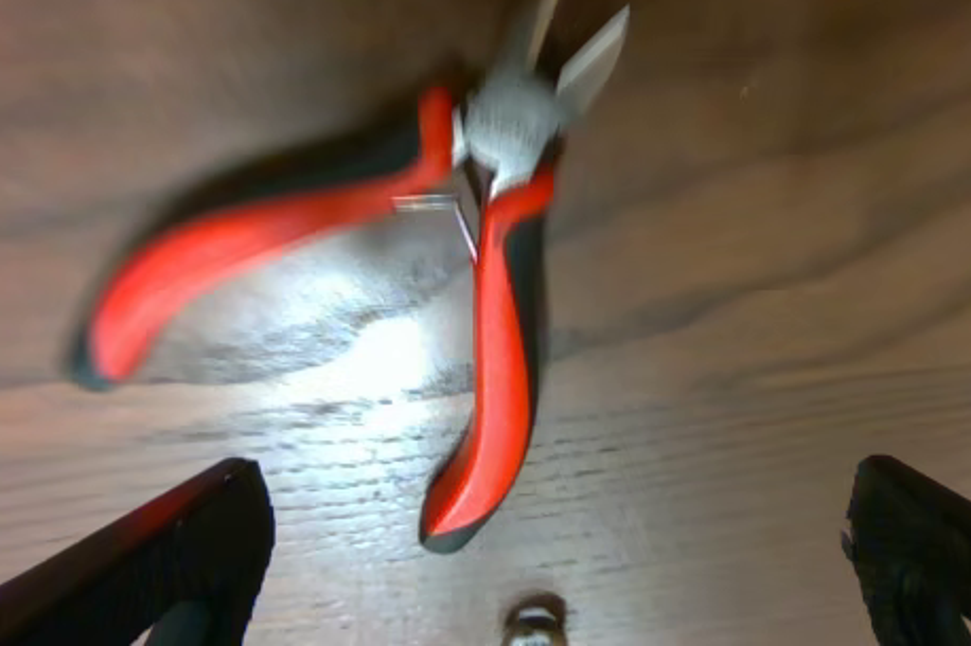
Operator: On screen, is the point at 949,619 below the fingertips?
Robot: yes
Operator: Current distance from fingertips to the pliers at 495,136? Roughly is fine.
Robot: 6 cm
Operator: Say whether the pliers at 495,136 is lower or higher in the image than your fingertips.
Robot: higher
